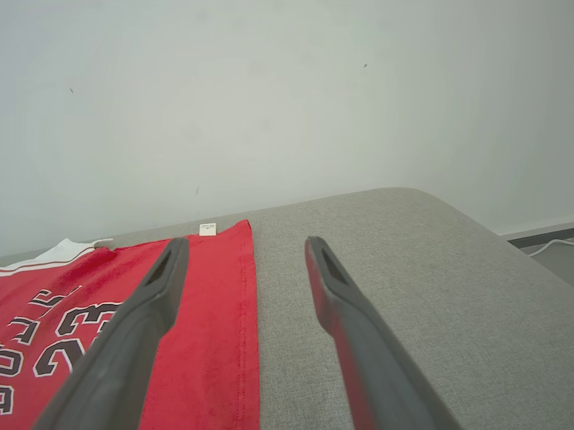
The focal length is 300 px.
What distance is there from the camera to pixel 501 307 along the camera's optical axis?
0.30m

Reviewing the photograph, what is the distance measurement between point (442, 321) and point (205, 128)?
0.50m

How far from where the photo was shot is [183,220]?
0.66 metres

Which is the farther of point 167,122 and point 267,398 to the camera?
point 167,122

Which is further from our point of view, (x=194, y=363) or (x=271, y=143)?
(x=271, y=143)

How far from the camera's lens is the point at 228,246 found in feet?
1.31

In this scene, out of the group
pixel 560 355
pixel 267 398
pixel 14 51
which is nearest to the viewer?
pixel 267 398

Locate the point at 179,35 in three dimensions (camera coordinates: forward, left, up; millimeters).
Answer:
(496, 190, 319)

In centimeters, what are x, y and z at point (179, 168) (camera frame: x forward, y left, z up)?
(60.2, 22.8, 9.8)

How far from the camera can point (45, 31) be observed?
17.72 inches

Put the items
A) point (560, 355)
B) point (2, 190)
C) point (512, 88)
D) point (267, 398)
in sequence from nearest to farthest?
point (267, 398), point (560, 355), point (2, 190), point (512, 88)

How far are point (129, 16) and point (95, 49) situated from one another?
0.09 meters

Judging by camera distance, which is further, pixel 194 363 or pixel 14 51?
pixel 14 51

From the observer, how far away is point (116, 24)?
0.47 meters

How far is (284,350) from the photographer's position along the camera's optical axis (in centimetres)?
26.5

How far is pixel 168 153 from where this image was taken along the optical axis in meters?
0.58

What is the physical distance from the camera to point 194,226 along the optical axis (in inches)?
19.15

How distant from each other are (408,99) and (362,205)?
289mm

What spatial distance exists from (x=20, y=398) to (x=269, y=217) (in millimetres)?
367

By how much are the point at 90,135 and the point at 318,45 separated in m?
0.47

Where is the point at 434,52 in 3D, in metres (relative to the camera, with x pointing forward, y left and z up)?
(0.595, -0.289, 0.318)

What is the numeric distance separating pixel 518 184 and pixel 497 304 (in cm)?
62.8

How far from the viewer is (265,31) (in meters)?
0.52
